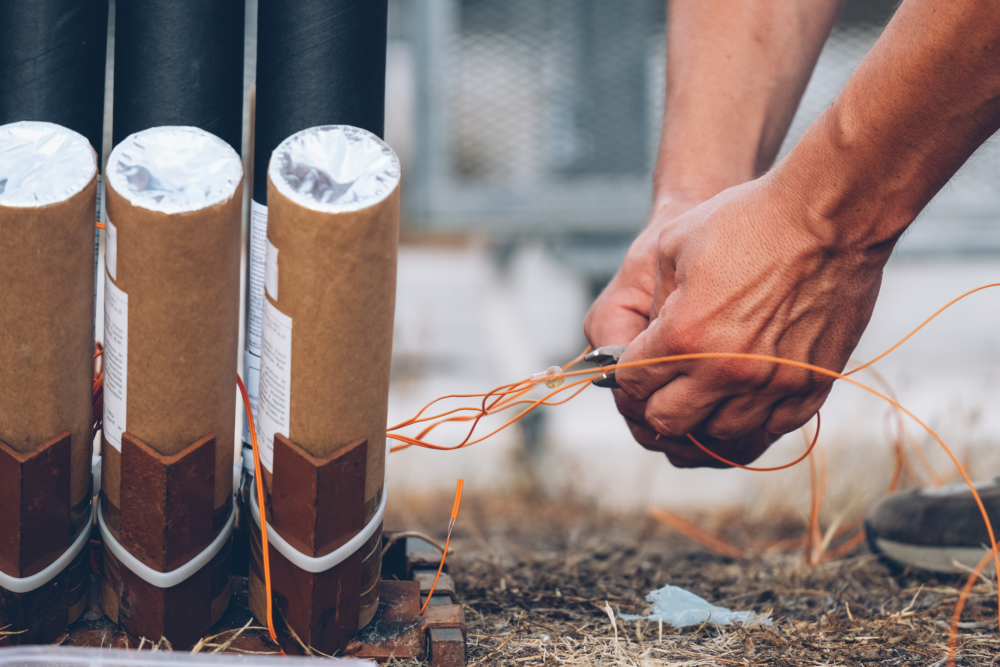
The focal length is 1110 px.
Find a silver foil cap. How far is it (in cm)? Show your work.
Position in the image: (174, 169)
Edges: (107, 167), (242, 171)
Apparent size = √((242 − 107)² + (171 − 167)²) = 135 px
Real size ≈ 5.1 cm
Distance = focal length × real size / apparent size = 1110 × 5.1 / 135 = 41.9 cm
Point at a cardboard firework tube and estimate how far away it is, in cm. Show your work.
Position in the image: (326, 349)
Edges: (322, 649), (334, 125)
Apparent size = √((334 − 322)² + (649 − 125)²) = 524 px
Real size ≈ 20.1 cm
Distance = focal length × real size / apparent size = 1110 × 20.1 / 524 = 42.6 cm
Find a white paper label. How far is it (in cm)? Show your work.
Position in the image: (114, 362)
Edges: (110, 226), (118, 450)
Apparent size = √((118 − 110)² + (450 − 226)²) = 224 px
Real size ≈ 8.8 cm
Distance = focal length × real size / apparent size = 1110 × 8.8 / 224 = 43.6 cm
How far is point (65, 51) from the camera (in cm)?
49.3
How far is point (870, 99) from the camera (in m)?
0.46
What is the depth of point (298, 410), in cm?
43.3
